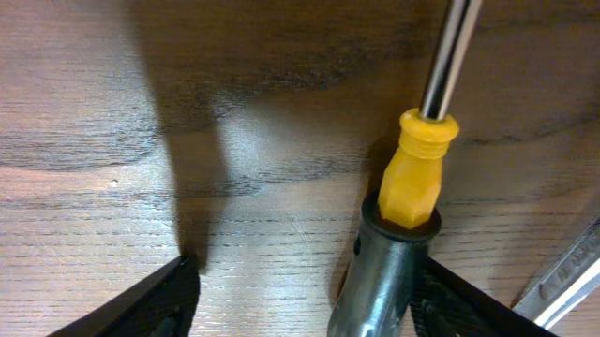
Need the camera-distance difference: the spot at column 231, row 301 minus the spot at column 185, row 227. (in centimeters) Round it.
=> 2
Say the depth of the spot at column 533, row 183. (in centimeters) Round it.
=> 8
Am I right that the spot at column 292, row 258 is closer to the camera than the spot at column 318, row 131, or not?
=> no
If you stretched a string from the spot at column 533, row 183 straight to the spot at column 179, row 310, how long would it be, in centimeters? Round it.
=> 10
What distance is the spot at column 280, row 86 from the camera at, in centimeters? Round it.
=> 6
